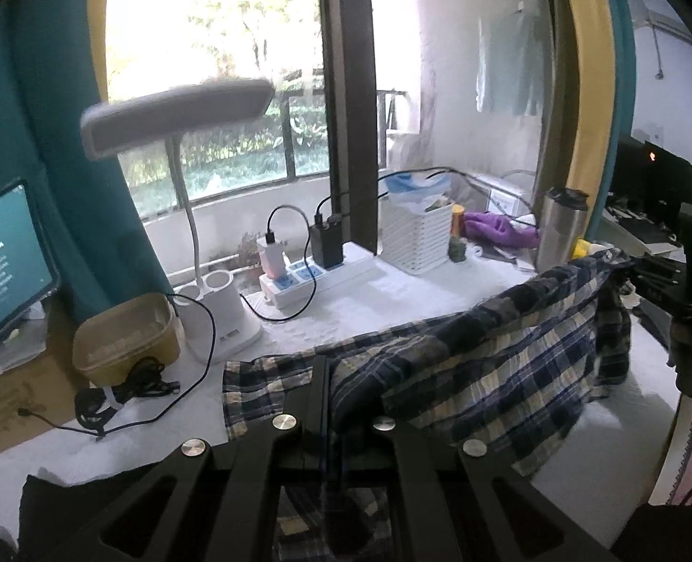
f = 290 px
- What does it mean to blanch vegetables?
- Boil briefly, then cool in ice water.
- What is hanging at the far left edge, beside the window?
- A teal curtain.
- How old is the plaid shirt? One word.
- Unknown; I can't tell that from a photo.
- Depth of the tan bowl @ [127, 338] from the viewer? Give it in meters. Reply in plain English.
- Close to 0.287 m.
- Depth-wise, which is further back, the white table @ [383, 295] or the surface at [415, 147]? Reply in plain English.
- The surface at [415, 147] lies farther out.
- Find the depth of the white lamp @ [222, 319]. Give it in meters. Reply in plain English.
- Around 0.359 m.
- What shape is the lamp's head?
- The lamp's head is a long, flat bar with rounded ends.
